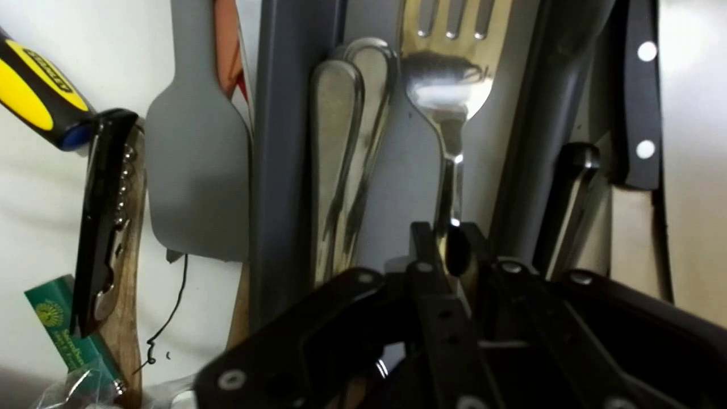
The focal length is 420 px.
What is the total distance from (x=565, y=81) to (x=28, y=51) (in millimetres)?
253

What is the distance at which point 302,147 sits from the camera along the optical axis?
0.618 ft

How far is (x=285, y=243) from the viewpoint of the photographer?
0.192 metres

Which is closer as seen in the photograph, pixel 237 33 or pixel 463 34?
pixel 463 34

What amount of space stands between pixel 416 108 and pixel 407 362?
0.101 m

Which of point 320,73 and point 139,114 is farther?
point 139,114

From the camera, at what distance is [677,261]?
175 millimetres

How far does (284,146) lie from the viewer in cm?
17.6

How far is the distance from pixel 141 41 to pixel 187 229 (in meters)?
0.098

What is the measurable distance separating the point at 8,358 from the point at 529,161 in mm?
337

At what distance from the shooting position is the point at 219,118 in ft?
0.658

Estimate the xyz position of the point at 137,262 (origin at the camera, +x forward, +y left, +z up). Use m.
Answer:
(0.241, 0.133, -0.033)

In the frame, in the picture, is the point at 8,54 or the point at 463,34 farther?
the point at 8,54

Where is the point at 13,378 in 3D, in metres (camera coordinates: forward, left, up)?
(0.273, 0.231, -0.113)

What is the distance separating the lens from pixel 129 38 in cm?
21.2

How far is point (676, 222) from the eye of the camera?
0.173 meters

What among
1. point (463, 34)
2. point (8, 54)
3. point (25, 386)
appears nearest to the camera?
point (463, 34)

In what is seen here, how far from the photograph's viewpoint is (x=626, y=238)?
0.182 metres

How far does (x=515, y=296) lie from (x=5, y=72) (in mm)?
243

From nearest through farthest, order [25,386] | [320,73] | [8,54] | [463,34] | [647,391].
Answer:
[647,391]
[463,34]
[320,73]
[8,54]
[25,386]

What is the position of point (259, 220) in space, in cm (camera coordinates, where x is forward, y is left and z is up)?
(17.4, 4.4, -0.6)

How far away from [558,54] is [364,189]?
99mm

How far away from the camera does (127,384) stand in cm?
25.6
